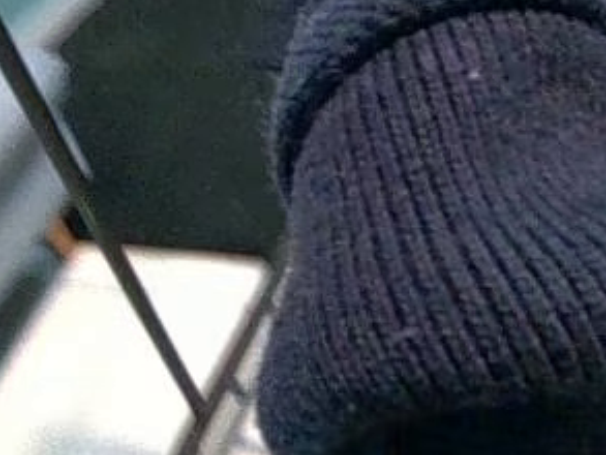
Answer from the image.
Prompt: How far from the camera would you say point column 466, row 336 is? In meters, please. Use a full sentence.
Response: Point column 466, row 336 sits 0.05 m from the camera.

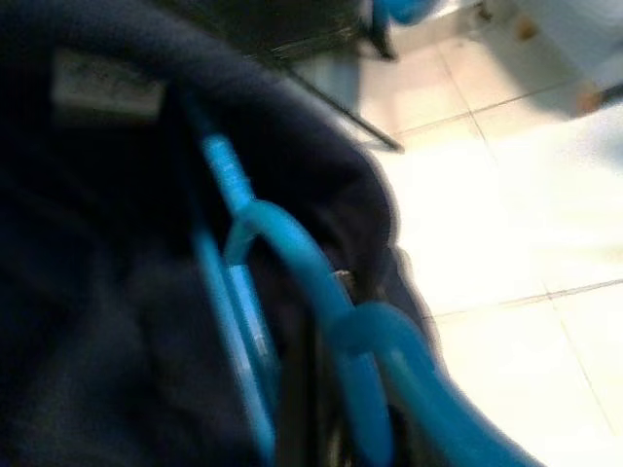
Prompt: How far from the camera would you say point column 453, row 322 is? In meters, please. Use a full sentence.
Response: Point column 453, row 322 sits 0.85 m from the camera.

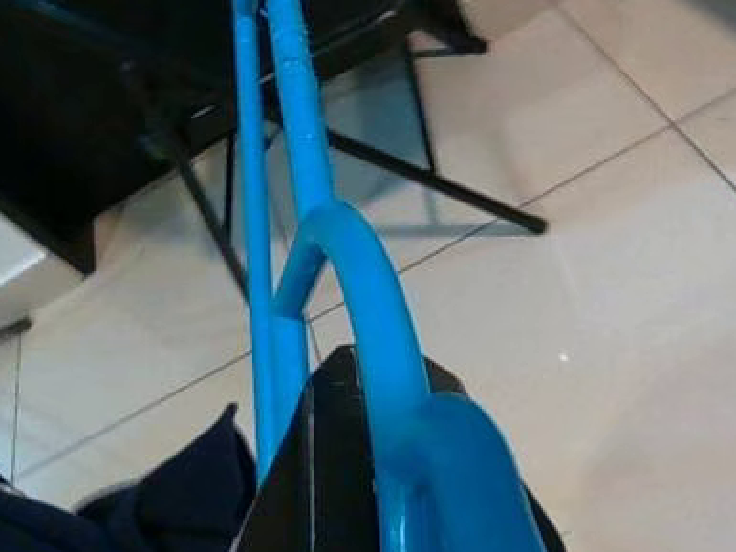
Prompt: How far from the camera would you say the blue bar located at column 396, row 442 is? In meters, please. Use a full sentence.
Response: The blue bar located at column 396, row 442 sits 0.07 m from the camera.

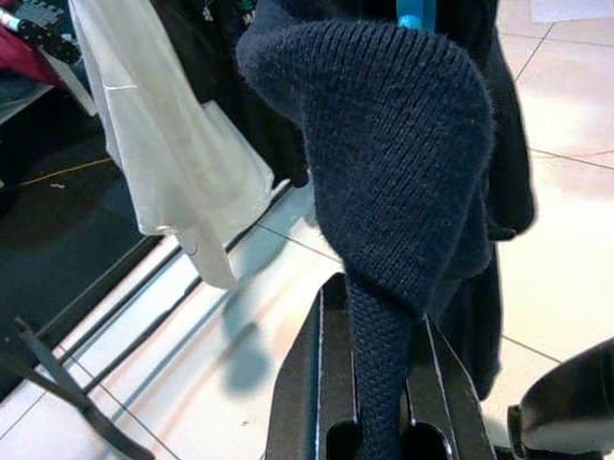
Prompt: How far from the camera would you say the sweater located at column 406, row 157 is? In meters, please. Use a full sentence.
Response: The sweater located at column 406, row 157 sits 0.07 m from the camera.

